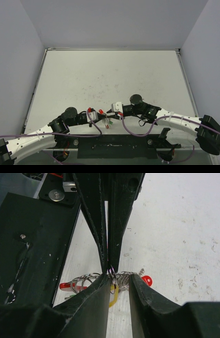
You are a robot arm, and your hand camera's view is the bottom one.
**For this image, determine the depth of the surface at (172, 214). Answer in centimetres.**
38.3

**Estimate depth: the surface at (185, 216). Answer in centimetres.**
38.9

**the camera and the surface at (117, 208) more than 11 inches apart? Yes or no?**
no

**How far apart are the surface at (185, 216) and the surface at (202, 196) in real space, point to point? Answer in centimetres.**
10.3

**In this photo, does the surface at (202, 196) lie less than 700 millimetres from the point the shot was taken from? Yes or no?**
yes

